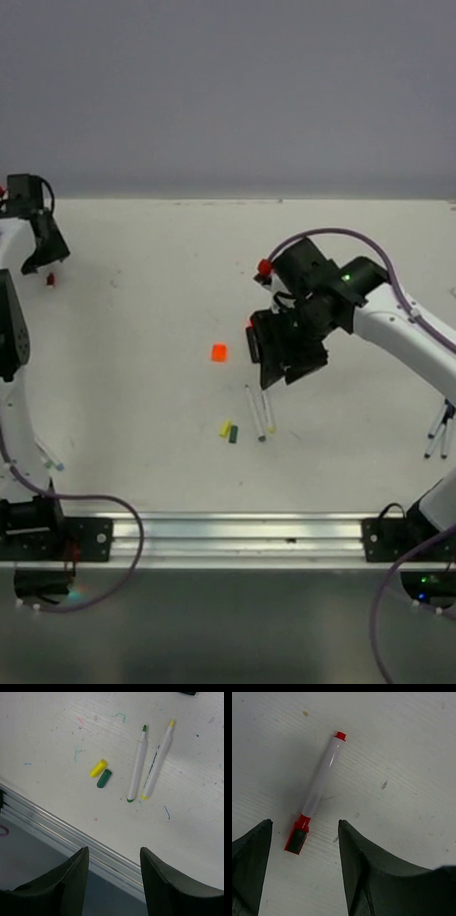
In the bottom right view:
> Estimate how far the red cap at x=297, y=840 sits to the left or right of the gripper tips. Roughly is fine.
Left by 11mm
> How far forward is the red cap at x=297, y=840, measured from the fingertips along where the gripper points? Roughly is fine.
6mm
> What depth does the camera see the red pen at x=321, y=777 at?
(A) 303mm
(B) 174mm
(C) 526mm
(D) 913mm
(B) 174mm
